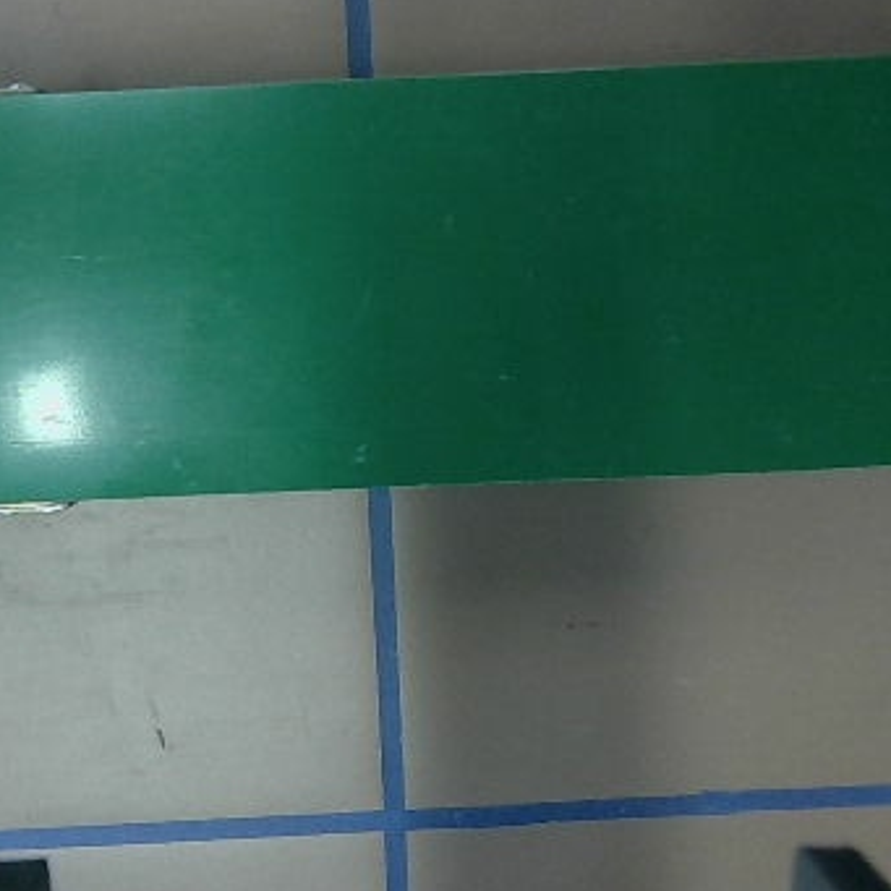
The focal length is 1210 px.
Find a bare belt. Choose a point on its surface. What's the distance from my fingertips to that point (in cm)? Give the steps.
Where the fingertips would meet: at (411, 882), depth ≈ 16.0 cm
Bare belt: at (521, 259), depth ≈ 44.1 cm
Ahead = object depth - fingertip depth = 44.1 - 16.0 = 28.1 cm
Right of the fingertips ≈ 6.1 cm
Down from the fingertips ≈ -12.5 cm
Straight-line distance = sqrt(ahead^2 + right^2 + down^2) = sqrt(28.1^2 + 6.1^2 + (-12.5)^2) = 31.4 cm
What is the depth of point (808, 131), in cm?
43.3
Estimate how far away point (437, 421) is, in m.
0.449
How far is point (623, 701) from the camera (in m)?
0.535
